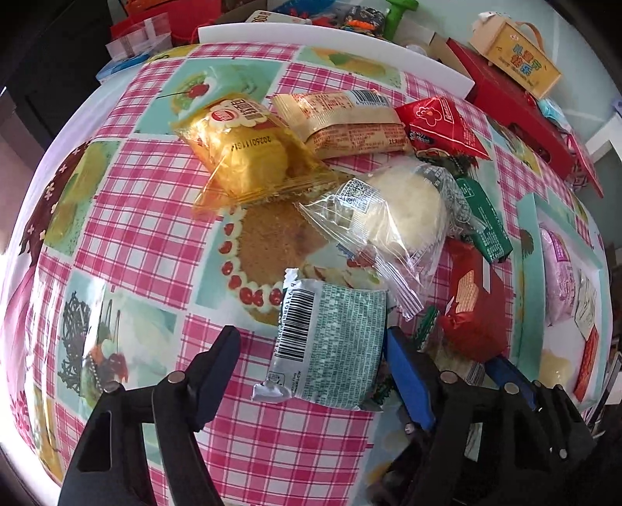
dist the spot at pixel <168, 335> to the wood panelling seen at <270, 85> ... Not in this picture
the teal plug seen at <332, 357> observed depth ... No teal plug visible
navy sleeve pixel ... Navy sleeve not found
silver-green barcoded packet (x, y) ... <331, 343>
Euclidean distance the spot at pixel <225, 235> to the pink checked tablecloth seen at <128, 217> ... 0.08 metres
